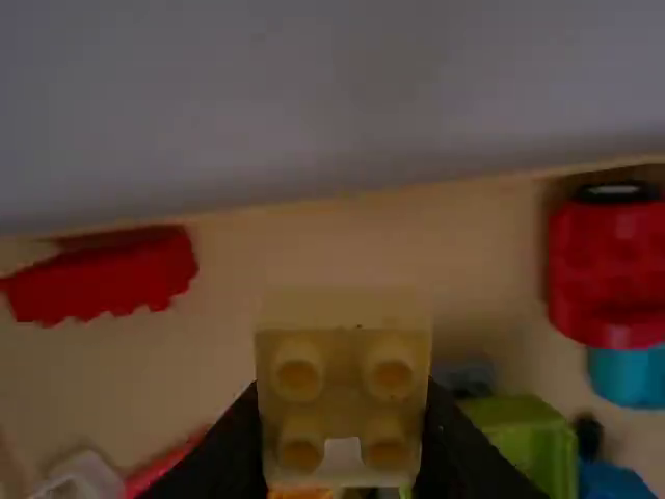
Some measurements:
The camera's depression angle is 74°.
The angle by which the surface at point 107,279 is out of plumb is 86°.
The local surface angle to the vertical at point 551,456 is 46°.
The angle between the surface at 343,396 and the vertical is 84°.
